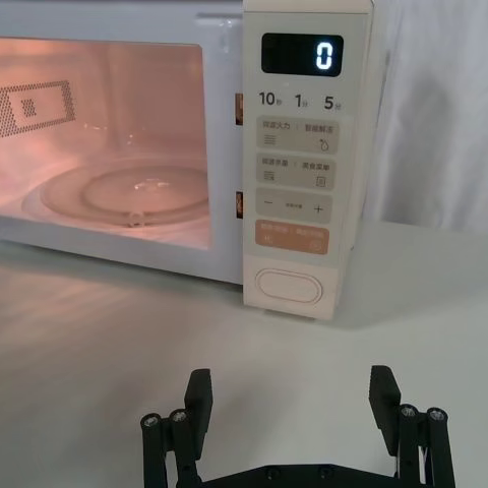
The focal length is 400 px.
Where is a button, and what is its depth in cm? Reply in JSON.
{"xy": [290, 288], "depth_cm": 34.0}
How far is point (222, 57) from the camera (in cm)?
27.1
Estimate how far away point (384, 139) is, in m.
0.602
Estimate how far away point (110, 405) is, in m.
0.278
